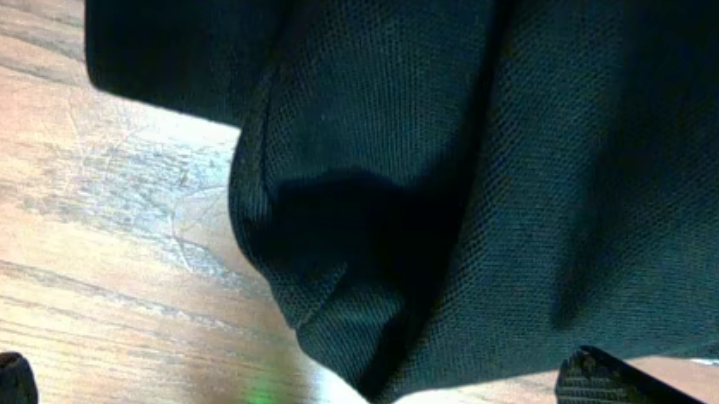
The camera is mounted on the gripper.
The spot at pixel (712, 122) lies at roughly 0.117 m from the camera.
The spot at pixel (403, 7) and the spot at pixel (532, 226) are 0.053 m apart.
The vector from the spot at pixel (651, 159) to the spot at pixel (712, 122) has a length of 0.013 m.
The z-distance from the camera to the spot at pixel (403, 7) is 0.105 m.
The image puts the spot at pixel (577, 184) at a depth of 0.123 m.
